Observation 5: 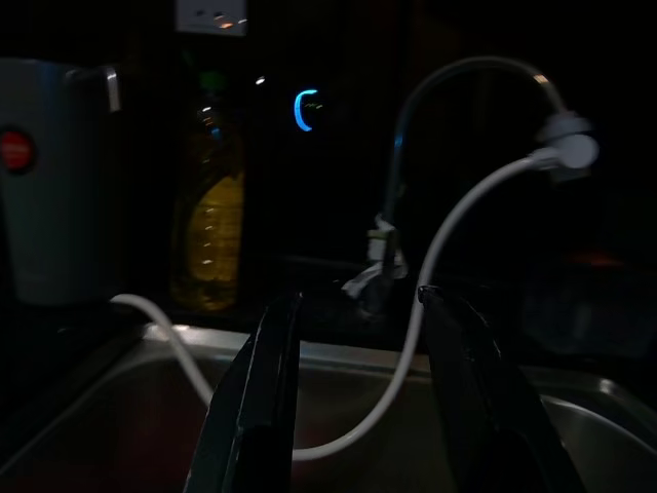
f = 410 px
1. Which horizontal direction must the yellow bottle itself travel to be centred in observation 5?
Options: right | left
right
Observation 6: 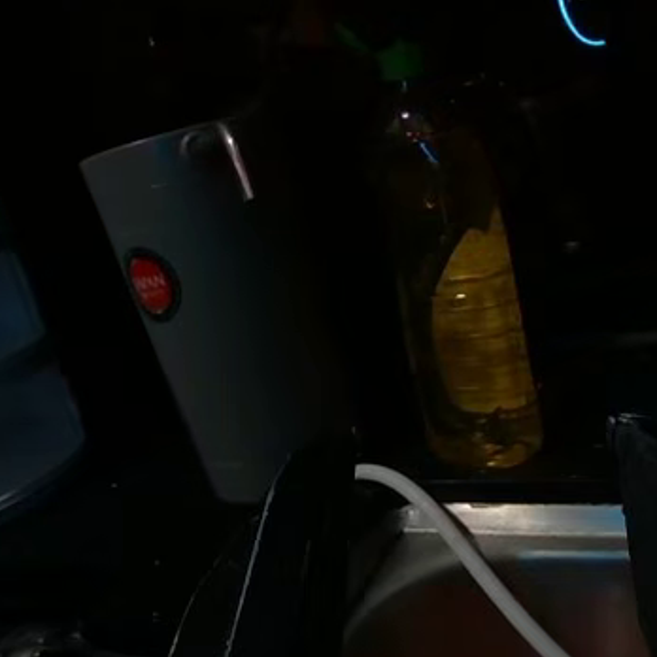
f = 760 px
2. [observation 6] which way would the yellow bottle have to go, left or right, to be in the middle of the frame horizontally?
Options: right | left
left
